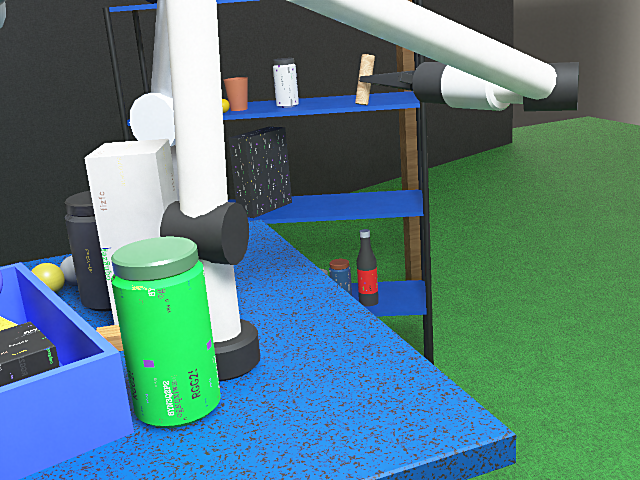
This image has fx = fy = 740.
### Which of the cylinder at pixel (x=363, y=85) and the jar at pixel (x=165, y=331) is at the greater distance from the camera?
Of the two, the cylinder at pixel (x=363, y=85) and the jar at pixel (x=165, y=331), the farther is the cylinder.

### For my depth test, please say which of the spot at pixel (x=5, y=296) and the spot at pixel (x=88, y=121) is the farther object.
Between the spot at pixel (x=5, y=296) and the spot at pixel (x=88, y=121), the one lying at greater depth is the spot at pixel (x=88, y=121).

### Find the depth of the spot at pixel (x=234, y=55).
In this image, the depth of the spot at pixel (x=234, y=55) is roughly 394.1 centimeters.

